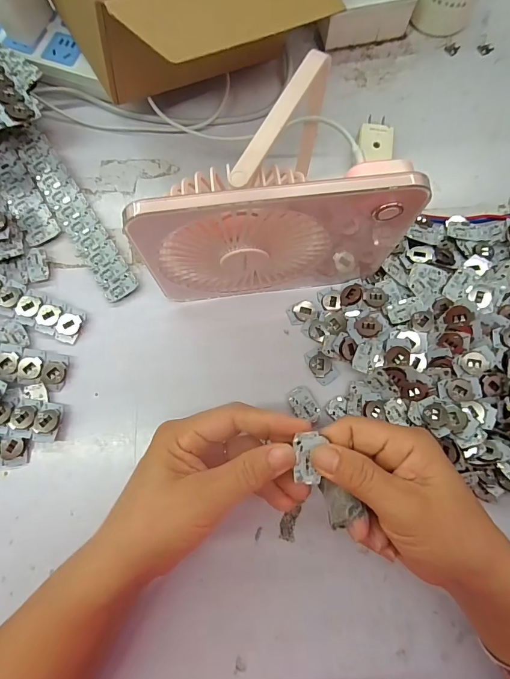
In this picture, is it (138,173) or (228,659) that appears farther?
(138,173)

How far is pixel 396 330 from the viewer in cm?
31.0

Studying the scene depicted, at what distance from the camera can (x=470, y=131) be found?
0.368 metres

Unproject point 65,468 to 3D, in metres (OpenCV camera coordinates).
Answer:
(-0.148, 0.102, 0.297)

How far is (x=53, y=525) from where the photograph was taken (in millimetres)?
288

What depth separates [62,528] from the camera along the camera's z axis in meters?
0.287

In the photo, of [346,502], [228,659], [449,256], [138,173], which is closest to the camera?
[346,502]

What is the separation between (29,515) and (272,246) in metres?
0.274

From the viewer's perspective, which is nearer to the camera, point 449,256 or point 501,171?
point 449,256

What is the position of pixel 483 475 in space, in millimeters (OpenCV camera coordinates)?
(172, 102, 285)

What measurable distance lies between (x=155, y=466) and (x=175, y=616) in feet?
0.453

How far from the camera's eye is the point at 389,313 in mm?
319

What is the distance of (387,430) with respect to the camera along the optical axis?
0.227m

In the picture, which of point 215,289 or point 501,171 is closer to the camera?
point 215,289

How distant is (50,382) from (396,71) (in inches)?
17.48

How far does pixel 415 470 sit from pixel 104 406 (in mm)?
235

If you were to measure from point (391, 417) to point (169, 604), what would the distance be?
0.714 feet

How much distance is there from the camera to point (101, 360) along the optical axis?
1.043 feet

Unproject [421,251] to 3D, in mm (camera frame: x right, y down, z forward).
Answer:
(144, -76, 327)

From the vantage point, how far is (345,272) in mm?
326

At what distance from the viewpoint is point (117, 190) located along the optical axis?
1.167ft

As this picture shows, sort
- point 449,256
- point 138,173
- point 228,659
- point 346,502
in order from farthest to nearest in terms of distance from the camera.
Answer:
point 138,173 > point 449,256 > point 228,659 > point 346,502

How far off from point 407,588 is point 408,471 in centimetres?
12.2
